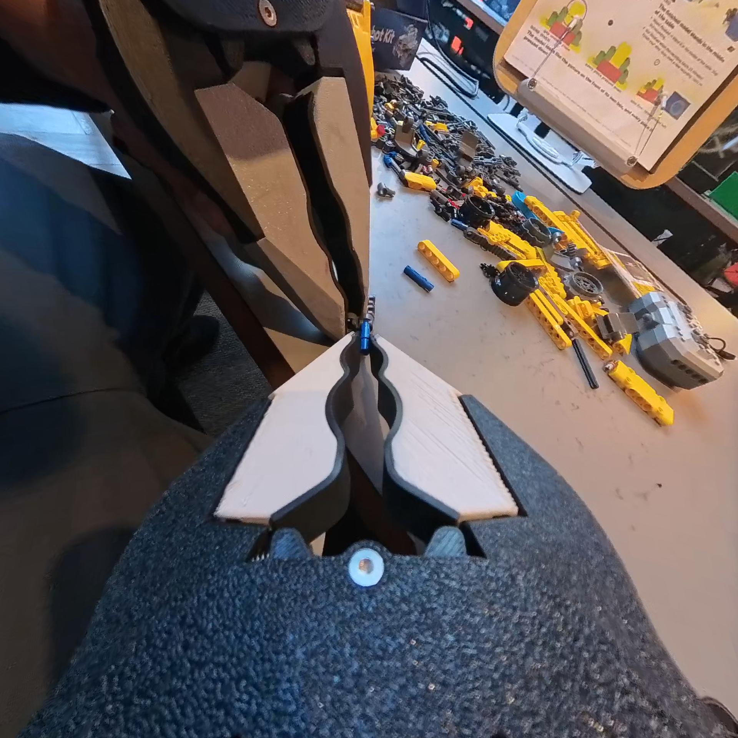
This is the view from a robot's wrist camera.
Input: Find the distance between the spot at x=282, y=246 and the camera. Use centimetres. Number only.
Output: 11.3
Input: Tell me which of the spot at x=2, y=70 and the spot at x=687, y=567 sits nearer to the lens.
Output: spot at x=2, y=70
Input: Where along the depth axis is the spot at x=298, y=136, counting from the camera in centimetres? Number only.
Output: 12.0
Input: Measure the spot at x=298, y=136 to the spot at x=586, y=39, straight line. Use centimetres. Number only.
Output: 60.0
Input: Which of the spot at x=715, y=203 and the spot at x=586, y=39 is at the front, depth-wise?
Output: spot at x=586, y=39
Input: What's the camera's distance to the spot at x=92, y=510 in centimetres? Number only.
Output: 15.1
Input: How far apart, point to point, are the spot at x=2, y=70 and the spot at x=687, y=567 in centimetres? Number only.
Output: 41.9
